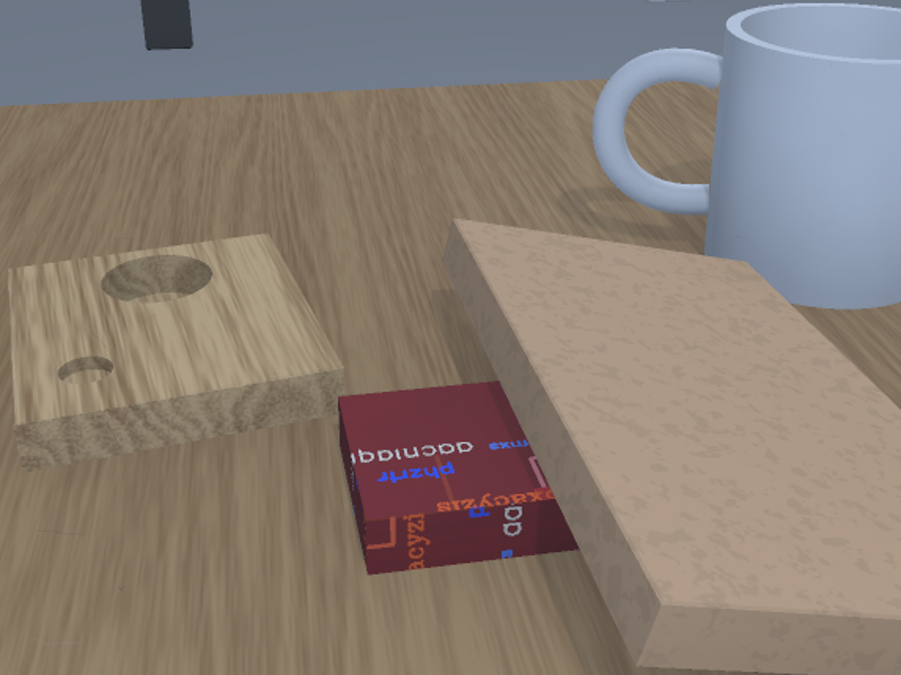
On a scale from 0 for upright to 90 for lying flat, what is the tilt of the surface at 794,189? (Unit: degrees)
2°
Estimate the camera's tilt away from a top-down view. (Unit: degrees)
61°
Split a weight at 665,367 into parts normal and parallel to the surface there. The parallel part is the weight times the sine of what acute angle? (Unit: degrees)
13°
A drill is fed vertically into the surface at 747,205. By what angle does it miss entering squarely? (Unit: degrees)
88°
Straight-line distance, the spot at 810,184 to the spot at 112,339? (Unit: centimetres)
19.7 centimeters
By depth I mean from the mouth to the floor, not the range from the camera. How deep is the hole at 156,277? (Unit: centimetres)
1.3 centimeters
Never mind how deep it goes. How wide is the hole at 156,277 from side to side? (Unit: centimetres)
3.2 centimeters
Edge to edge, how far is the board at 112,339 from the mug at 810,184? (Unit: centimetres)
10.6 centimeters
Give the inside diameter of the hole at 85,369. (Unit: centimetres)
1.3 centimeters
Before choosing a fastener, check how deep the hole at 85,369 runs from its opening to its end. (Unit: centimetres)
0.4 centimeters
